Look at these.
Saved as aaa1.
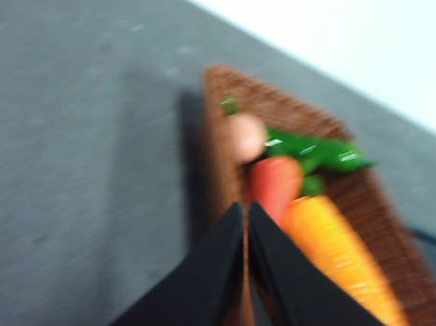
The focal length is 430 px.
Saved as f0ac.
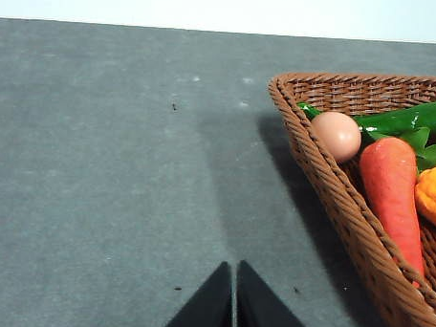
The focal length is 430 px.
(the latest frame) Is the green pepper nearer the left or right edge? Right.
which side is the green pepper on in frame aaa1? Right.
